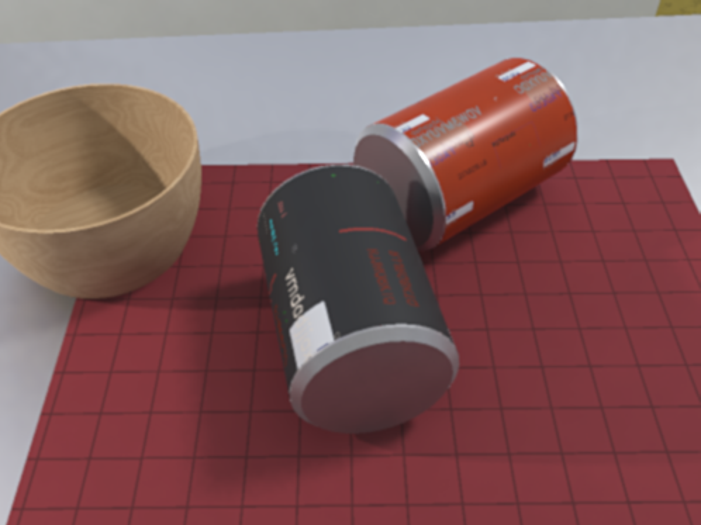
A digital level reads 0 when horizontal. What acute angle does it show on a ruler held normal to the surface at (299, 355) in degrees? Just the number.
32
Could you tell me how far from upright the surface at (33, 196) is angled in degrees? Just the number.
22
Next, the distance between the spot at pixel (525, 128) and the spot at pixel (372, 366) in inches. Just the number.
6.7
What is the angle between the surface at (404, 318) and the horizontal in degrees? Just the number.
20
